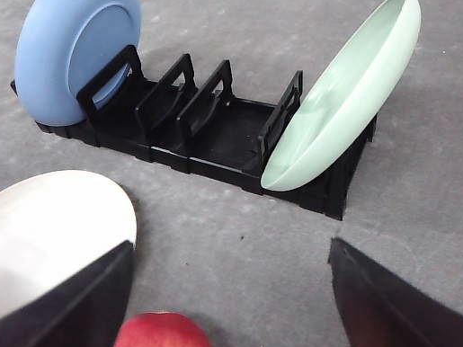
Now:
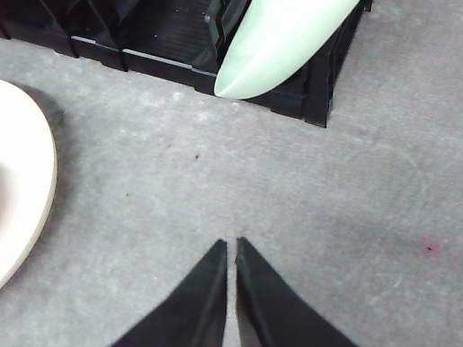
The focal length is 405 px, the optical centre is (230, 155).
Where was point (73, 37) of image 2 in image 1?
[152, 147]
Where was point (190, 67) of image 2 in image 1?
[240, 172]
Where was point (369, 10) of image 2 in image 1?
[370, 140]
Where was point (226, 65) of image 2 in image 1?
[267, 170]
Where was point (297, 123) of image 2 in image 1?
[319, 216]
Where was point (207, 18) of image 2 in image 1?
[260, 137]
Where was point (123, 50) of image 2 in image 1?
[190, 158]
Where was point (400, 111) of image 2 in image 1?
[397, 212]
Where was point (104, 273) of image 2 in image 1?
hidden
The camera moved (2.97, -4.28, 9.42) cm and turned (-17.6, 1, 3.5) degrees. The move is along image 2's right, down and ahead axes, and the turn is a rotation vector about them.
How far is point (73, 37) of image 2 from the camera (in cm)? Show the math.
Match in image 1: (152, 147)
Lens distortion: small
Corrected for the turn = (152, 147) rotated by (17.6, -1, -3.5) degrees = (136, 23)
Parallax in x = 136 - 73 = 63 px
Pixels from centre = 136 - 230 = -94 px
Depth = (focal length * move right - pixels from centre * move ahead) / parallax = (405 * 2.97 - (-94) * 9.42) / 63 = (1202.85 - (-885.48)) / 63 = 2088.33 / 63 = 33.1 cm
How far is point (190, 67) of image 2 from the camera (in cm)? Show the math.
Match in image 1: (240, 172)
Lens distortion: small
Corrected for the turn = (240, 172) rotated by (17.6, -1, -3.5) degrees = (230, 45)
Parallax in x = 230 - 190 = 40 px
Pixels from centre = 230 - 230 = 0 px
Depth = (focal length * move right - pixels from centre * move ahead) / parallax = (405 * 2.97 - 0 * 9.42) / 40 = (1202.85 - 0) / 40 = 1202.85 / 40 = 30.1 cm
